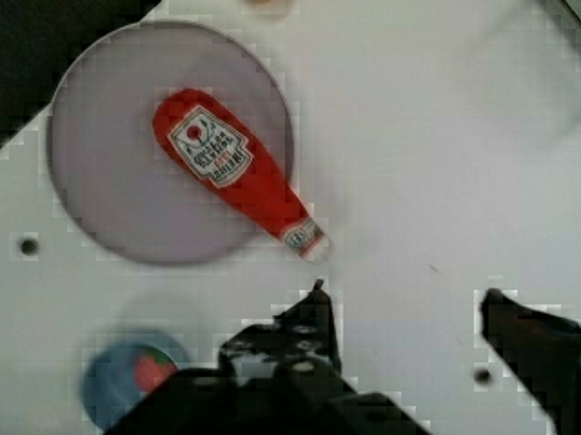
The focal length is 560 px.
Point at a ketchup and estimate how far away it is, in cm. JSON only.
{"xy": [235, 171], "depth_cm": 51.8}
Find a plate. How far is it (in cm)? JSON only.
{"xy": [117, 182], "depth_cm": 54.7}
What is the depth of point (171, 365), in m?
0.552
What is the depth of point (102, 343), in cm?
56.5
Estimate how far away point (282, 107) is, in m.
0.559
